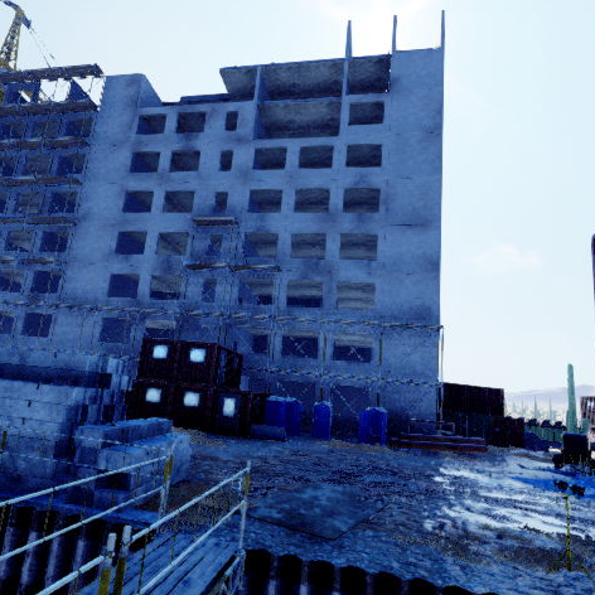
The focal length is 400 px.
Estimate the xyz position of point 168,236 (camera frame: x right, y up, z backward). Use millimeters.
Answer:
(-12345, 5765, -37760)

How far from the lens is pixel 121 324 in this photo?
3761 centimetres

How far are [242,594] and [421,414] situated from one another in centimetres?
2481

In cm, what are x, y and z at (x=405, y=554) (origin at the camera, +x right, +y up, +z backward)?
(190, -458, -714)

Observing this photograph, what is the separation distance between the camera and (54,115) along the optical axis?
1595 inches

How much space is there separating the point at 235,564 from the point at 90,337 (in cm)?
3272

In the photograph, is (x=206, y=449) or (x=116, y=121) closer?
(x=206, y=449)

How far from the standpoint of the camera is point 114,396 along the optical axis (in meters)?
9.88

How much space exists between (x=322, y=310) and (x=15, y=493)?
83.1 feet

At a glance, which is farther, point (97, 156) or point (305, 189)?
point (97, 156)

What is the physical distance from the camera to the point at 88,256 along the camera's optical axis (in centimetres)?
3580

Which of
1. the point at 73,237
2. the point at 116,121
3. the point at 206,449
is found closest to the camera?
the point at 206,449

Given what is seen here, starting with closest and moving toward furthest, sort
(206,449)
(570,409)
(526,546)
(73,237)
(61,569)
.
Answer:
(61,569)
(526,546)
(206,449)
(570,409)
(73,237)

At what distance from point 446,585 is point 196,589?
3.74 meters

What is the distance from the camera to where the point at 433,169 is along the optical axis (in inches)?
1315

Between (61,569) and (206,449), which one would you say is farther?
(206,449)

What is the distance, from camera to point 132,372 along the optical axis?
32.5 meters

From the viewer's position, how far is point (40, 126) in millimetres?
42369

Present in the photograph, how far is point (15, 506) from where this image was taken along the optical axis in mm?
7082

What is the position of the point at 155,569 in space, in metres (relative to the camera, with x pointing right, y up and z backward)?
(-1.95, -3.73, -5.25)

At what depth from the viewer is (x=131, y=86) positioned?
39957 millimetres

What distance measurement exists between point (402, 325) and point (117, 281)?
1011 inches

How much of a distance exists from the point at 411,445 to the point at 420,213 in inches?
699
